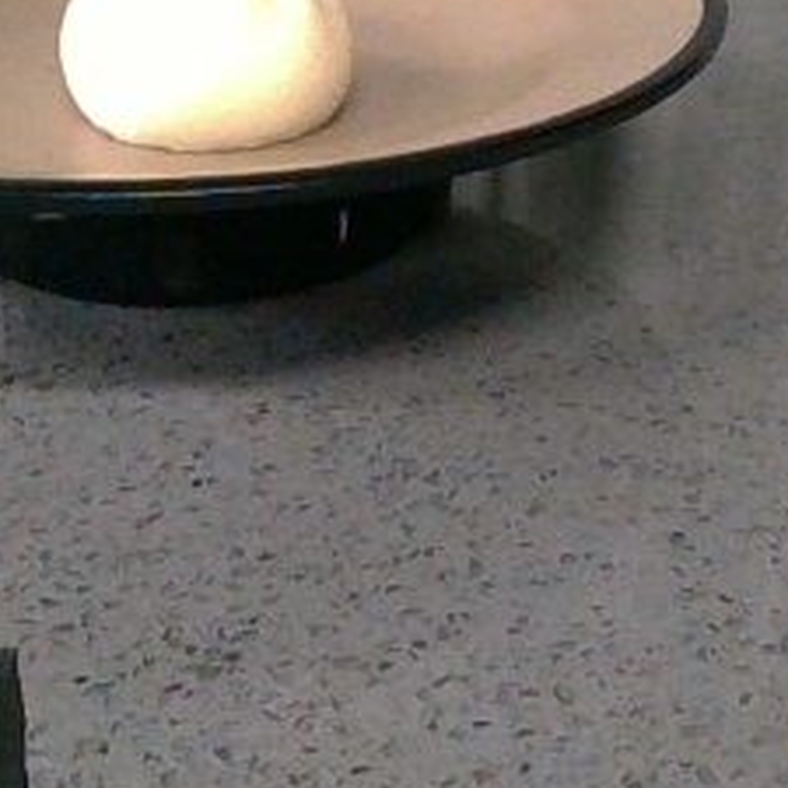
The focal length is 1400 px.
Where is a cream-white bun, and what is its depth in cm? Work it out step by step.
Position in the image: (208, 43)
Endpoints: (61, 36), (348, 36)
Size in the image = 348 - 61 = 287 px
Real size ≈ 5.5 cm
Distance from the camera = focal length * real size / size in the image = 1400 * 5.5 / 287 = 26.8 cm
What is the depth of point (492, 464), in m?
0.23
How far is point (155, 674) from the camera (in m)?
0.18
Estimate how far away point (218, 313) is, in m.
0.27
